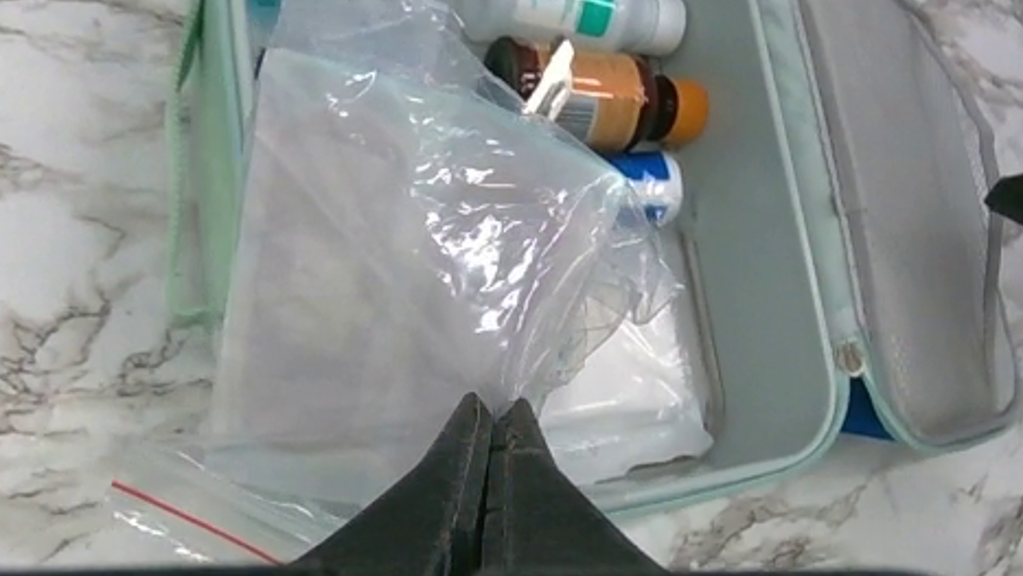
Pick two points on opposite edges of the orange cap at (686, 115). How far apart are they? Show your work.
Actual span ≈ 2.9 cm
Endpoints: (681, 146), (693, 81)
Span in the image = √((693 - 681)² + (146 - 81)²) = 66 px
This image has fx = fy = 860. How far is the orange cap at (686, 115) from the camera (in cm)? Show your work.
Depth = focal length · actual span / span in the image = 860 · 2.9 / 66 = 37.8 cm
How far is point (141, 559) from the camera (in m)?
0.292
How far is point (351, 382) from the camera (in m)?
0.165
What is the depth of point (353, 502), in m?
0.170
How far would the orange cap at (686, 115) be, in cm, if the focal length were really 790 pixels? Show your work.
Depth = focal length · actual span / span in the image = 790 · 2.9 / 66 = 34.7 cm
